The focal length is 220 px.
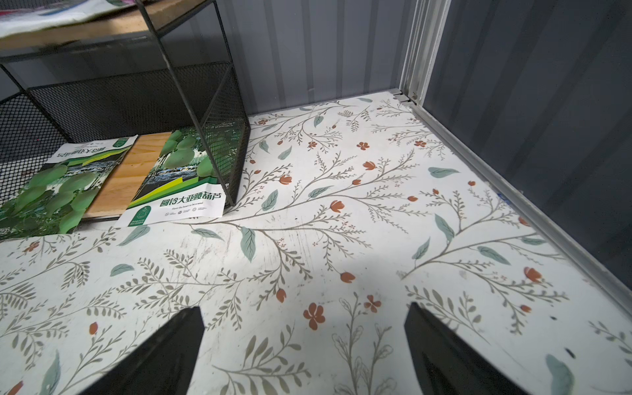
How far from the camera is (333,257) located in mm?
206

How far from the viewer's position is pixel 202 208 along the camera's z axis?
0.253 m

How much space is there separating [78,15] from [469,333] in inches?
13.53

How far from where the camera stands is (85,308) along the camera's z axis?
0.193 m

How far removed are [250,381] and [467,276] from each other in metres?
0.185

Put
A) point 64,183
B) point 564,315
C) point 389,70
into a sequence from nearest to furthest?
point 564,315 < point 64,183 < point 389,70

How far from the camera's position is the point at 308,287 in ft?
0.622

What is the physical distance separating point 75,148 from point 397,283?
0.502m

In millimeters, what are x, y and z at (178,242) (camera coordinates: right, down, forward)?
(-133, 47, 230)

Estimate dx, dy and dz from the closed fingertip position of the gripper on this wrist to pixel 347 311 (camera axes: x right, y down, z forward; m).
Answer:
(0.032, 0.036, 0.078)

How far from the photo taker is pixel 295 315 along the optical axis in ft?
0.576

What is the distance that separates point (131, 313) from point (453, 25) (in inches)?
19.71

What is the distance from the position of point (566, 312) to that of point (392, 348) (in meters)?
0.131

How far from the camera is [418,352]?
104 millimetres

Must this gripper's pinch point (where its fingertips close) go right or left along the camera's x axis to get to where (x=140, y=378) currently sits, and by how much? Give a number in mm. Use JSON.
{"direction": "left", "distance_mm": 46}

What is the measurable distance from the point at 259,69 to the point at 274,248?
0.320 meters

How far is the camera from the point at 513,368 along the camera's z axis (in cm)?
14.3

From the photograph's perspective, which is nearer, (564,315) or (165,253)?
(564,315)

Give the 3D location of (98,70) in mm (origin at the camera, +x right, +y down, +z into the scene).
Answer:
(-338, -187, 360)

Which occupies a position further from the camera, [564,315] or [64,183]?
[64,183]

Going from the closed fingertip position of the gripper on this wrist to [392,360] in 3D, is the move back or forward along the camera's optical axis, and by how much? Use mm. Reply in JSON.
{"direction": "forward", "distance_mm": 56}

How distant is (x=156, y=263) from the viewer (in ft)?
0.709

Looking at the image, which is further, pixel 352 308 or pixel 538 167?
pixel 538 167

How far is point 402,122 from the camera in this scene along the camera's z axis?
34.8cm

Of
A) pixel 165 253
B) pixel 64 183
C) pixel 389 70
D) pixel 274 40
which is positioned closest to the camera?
pixel 165 253

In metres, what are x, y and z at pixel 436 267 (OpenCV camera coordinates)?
(0.113, 0.059, 0.191)

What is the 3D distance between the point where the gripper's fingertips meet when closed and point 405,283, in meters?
0.122
